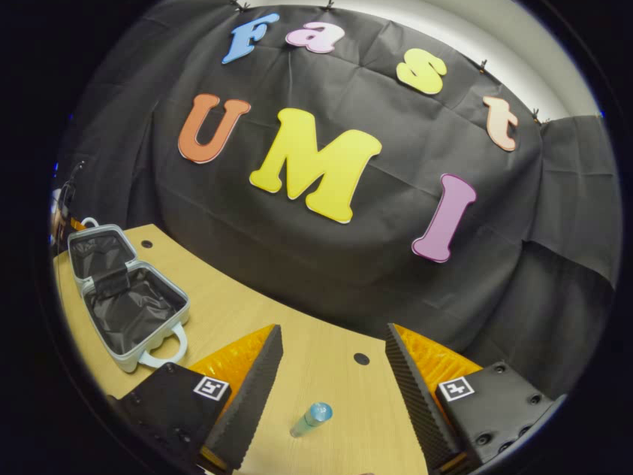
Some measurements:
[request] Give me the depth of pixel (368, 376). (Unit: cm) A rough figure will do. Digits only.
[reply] 52
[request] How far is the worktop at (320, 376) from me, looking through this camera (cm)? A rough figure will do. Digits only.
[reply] 48
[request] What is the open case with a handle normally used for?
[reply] It is normally used for storing and carrying belongings.
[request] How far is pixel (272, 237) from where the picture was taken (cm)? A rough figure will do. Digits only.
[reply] 74
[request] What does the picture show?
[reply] A fisheye view shows two gripper jaws over a wooden table with a small blue-green object and an open pale case, in front of a black curtain with colourful letters reading "Fast UMI".
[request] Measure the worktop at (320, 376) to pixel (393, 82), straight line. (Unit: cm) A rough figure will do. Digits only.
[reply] 100
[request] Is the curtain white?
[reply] No, the curtain is black.
